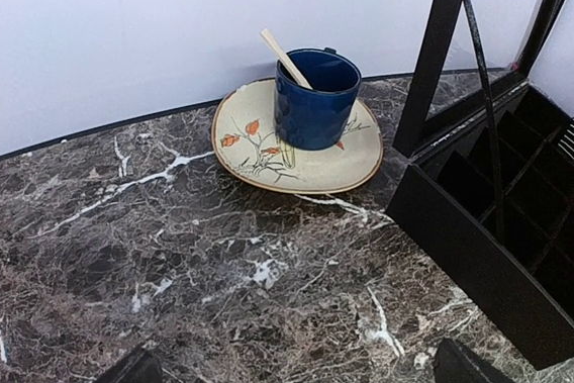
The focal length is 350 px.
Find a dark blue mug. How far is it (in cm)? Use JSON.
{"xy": [311, 117], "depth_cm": 34.8}
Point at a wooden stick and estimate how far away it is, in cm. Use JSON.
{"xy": [266, 35], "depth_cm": 33.5}
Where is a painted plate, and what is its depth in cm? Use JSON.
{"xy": [249, 148], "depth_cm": 38.5}
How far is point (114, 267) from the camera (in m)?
0.288
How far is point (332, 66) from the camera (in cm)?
37.7
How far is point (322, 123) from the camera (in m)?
0.355
